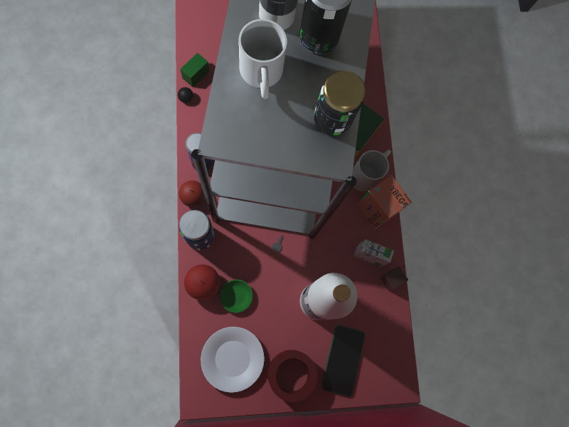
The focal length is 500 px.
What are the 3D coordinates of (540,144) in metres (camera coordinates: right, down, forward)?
(1.055, -0.283, 2.046)

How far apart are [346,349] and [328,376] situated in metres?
0.073

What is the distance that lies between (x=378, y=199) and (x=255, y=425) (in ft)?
1.823

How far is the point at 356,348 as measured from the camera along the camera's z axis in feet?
3.801

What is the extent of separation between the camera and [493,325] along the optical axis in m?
1.865

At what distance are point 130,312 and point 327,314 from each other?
1062 millimetres

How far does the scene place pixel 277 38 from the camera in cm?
75.2

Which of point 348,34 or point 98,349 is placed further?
point 98,349

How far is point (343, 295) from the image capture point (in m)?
0.881

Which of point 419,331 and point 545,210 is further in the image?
point 545,210

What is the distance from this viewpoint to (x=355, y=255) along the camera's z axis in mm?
1202

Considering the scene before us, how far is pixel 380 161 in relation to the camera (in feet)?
3.942

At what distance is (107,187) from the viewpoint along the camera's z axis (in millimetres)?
1873

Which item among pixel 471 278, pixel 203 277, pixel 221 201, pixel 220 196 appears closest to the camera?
pixel 220 196

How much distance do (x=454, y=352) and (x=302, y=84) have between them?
1400 mm

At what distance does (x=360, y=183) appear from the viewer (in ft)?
3.947

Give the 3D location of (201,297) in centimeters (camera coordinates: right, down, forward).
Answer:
(-18.5, 18.7, 111.0)
